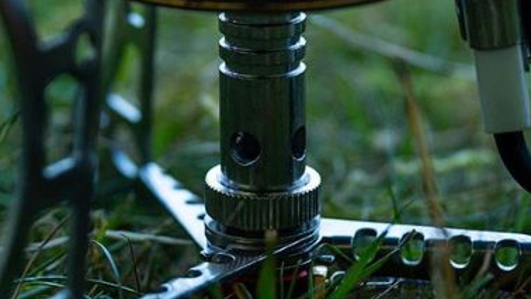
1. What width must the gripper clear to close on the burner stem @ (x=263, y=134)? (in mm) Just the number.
13
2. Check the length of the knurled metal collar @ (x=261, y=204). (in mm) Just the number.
18
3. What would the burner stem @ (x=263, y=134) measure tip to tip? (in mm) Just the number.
35
